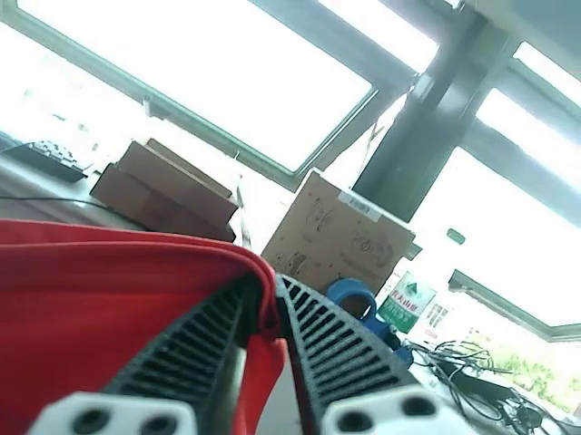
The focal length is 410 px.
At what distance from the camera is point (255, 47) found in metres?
1.057

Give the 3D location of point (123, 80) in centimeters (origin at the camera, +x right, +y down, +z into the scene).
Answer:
(-41.8, -33.8, 106.6)

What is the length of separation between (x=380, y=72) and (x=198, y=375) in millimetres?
1041

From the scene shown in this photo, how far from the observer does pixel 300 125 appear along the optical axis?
1.164 metres

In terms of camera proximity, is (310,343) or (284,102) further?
(284,102)

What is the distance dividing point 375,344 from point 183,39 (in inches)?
43.68

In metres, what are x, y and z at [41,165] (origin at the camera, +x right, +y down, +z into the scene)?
(-0.268, -0.051, 0.455)

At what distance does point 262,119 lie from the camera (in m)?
1.161

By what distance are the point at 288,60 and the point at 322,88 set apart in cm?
11.8

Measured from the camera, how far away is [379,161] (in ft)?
2.736

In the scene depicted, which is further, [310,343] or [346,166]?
[346,166]

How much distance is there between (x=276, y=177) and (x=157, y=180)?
2.344 ft

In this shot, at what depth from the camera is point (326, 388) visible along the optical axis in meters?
0.083

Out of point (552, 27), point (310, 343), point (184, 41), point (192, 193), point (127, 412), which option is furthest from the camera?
point (184, 41)

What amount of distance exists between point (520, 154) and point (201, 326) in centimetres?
119.2

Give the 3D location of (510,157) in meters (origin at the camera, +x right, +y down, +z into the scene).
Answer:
(0.591, -0.143, 1.089)

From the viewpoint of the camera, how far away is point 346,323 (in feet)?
0.334

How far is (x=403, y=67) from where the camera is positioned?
1028 mm

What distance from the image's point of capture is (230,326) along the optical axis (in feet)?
0.339

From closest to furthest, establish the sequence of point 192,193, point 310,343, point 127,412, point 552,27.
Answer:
1. point 127,412
2. point 310,343
3. point 192,193
4. point 552,27

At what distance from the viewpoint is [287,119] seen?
1158mm

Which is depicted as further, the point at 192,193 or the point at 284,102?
the point at 284,102

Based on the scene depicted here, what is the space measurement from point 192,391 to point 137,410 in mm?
13
